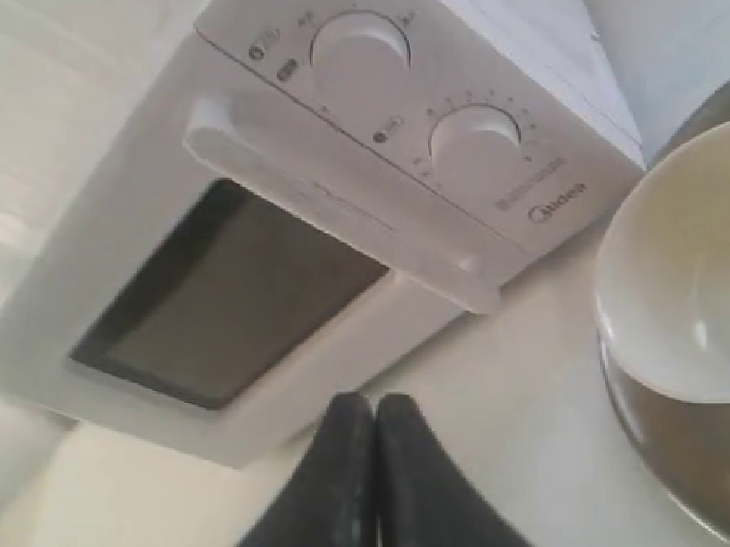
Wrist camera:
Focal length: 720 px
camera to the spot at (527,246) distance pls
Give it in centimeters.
The depth is 43.7 cm.
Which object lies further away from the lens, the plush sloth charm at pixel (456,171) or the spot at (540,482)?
I don't see any plush sloth charm in this image.
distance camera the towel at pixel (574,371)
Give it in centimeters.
I'd need a view that shows the towel, and this one doesn't.
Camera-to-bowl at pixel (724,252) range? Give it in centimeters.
The bowl at pixel (724,252) sits about 35.2 cm away.
